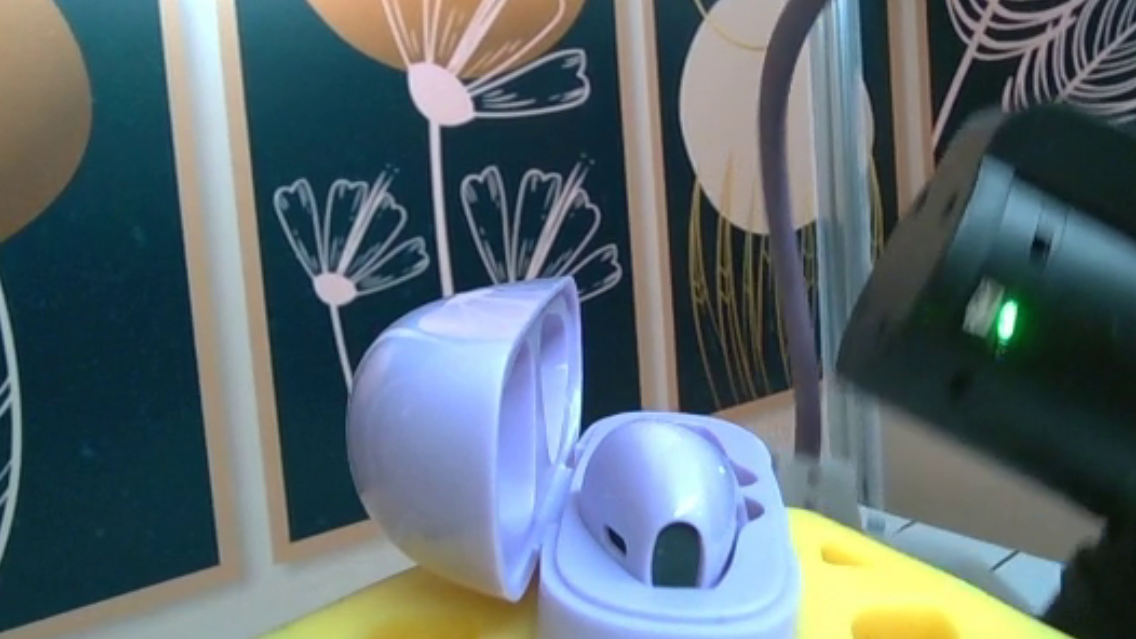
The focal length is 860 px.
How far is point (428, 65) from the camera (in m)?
0.623
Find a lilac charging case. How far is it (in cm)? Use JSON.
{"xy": [469, 460], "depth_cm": 6.4}
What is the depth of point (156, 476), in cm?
51.2
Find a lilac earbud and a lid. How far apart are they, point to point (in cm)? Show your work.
Lilac earbud: pixel (661, 504), depth ≈ 6.3 cm
Lid: pixel (465, 406), depth ≈ 6.5 cm
Difference in the image plane ≈ 1.6 cm
Depth difference = 6.5 − 6.3 = 0.2 cm
Straight-line distance = √(difference in the image plane² + depth difference²) = √(1.6² + 0.2²) = 1.6 cm
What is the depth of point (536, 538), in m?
0.070
